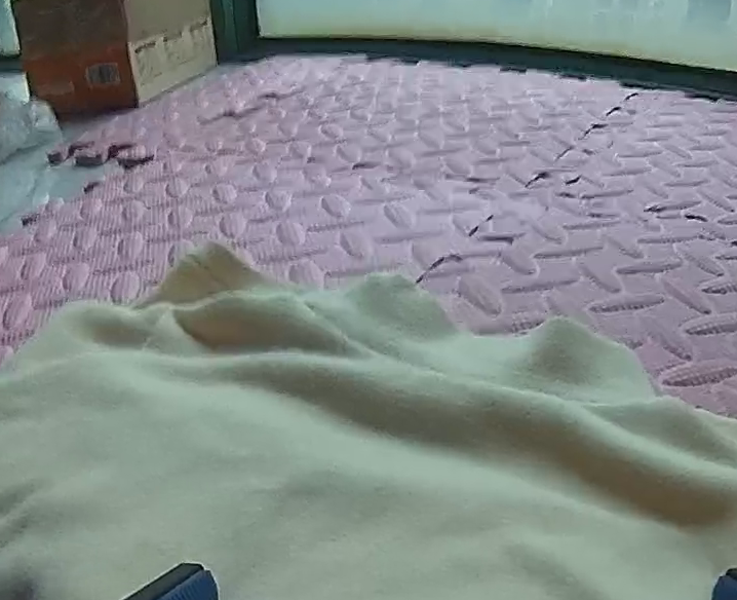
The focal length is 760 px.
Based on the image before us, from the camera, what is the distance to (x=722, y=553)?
0.148 meters

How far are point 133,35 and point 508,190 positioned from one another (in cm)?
48.1

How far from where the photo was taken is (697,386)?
0.241m

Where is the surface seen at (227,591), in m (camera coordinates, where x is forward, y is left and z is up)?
(0.156, 0.032, -0.062)

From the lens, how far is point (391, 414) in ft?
0.685

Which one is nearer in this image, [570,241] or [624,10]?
[570,241]

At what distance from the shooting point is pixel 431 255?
34.2 centimetres

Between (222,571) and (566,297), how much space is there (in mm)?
187

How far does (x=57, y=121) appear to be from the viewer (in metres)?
0.739

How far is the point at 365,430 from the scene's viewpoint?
0.684ft

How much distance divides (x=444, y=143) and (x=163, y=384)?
307 mm

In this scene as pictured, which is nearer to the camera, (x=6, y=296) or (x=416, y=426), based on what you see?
(x=416, y=426)

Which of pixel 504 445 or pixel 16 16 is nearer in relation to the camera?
pixel 504 445

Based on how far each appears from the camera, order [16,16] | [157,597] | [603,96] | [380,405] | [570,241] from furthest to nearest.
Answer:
[16,16], [603,96], [570,241], [380,405], [157,597]

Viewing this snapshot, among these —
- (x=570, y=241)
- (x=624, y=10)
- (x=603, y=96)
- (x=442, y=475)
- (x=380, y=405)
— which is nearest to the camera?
(x=442, y=475)

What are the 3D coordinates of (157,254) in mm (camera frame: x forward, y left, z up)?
(374, 106, 24)

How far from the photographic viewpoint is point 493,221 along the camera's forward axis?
37.5cm

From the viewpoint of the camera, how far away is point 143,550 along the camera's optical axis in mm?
167

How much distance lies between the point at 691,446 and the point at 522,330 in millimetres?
105

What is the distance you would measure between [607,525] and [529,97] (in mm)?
470

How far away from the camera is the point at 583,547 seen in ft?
0.516

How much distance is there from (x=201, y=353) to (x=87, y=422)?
2.22 inches

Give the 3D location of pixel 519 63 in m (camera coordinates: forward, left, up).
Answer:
(0.710, -0.141, 0.233)
